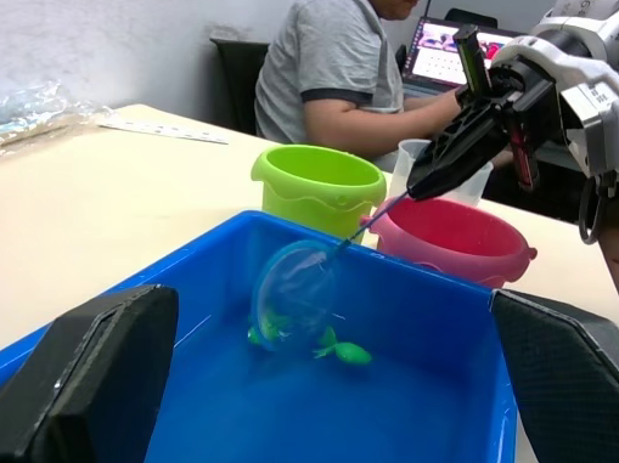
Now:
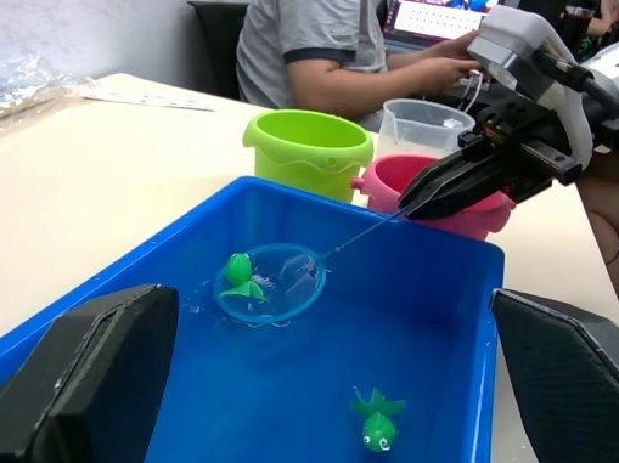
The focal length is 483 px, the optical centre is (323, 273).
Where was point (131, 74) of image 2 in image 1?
[149, 105]
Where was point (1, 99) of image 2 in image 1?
[16, 123]
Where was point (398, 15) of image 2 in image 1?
[416, 60]
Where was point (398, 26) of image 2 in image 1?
[416, 71]
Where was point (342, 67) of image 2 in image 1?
[358, 107]
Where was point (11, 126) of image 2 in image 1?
[22, 150]
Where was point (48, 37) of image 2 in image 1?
[69, 66]
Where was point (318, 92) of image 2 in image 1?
[333, 131]
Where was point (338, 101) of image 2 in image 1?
[353, 140]
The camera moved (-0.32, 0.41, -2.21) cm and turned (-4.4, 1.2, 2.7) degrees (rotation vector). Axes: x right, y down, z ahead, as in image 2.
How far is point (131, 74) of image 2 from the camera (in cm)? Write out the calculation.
Same point in image 1: (149, 105)
Lens distortion: small
Without the rotation = (149, 105) rotated by (4.4, -1.2, -2.7) degrees = (123, 70)
Disparity in x = 123 − 131 = -8 px, too small to triangulate
Depth ≈ 81.9 cm
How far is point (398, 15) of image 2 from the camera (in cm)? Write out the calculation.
Same point in image 1: (416, 60)
Lens distortion: small
Without the rotation = (416, 60) rotated by (4.4, -1.2, -2.7) degrees = (398, 11)
Disparity in y = 11 − 15 = -4 px, too small to triangulate
Depth ≈ 130.6 cm
